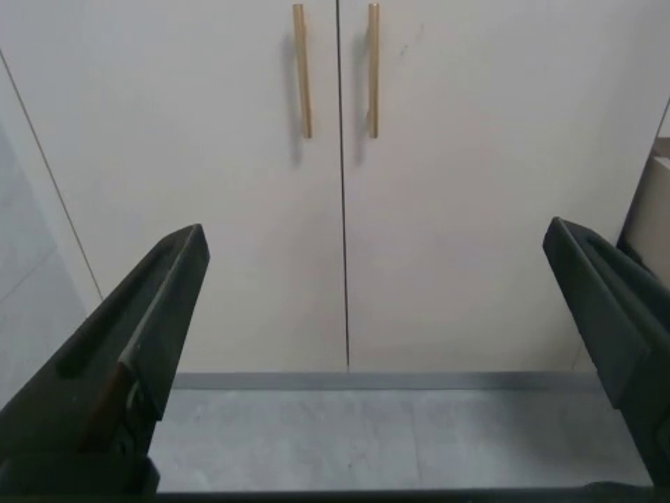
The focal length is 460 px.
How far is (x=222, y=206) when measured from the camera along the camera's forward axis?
65.5 cm

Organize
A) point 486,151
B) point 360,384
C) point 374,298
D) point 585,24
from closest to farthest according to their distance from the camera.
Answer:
point 585,24 < point 486,151 < point 374,298 < point 360,384

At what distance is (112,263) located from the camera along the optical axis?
0.722 metres

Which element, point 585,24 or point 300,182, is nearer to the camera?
point 585,24

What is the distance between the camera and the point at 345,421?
0.889 meters

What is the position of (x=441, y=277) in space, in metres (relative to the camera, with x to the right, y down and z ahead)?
(0.170, 0.041, 0.716)

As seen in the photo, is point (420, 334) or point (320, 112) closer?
point (320, 112)

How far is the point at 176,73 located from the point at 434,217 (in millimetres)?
388

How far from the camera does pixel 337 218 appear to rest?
660 mm

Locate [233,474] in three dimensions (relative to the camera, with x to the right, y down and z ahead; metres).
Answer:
(-0.184, 0.406, 0.820)

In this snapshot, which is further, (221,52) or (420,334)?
(420,334)

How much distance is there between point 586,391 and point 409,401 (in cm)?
36.6

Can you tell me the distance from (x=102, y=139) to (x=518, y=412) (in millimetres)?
866

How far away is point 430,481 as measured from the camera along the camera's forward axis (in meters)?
0.790

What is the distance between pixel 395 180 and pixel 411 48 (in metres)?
0.170

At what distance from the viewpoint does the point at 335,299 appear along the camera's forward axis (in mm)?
751

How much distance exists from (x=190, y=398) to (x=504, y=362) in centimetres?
62.6

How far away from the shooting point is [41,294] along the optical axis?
0.673 meters

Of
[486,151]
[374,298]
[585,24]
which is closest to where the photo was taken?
[585,24]

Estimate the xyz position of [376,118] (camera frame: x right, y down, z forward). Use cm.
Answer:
(5.0, -16.0, 54.7)

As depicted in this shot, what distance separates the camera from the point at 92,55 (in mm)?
545

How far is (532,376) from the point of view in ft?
2.949
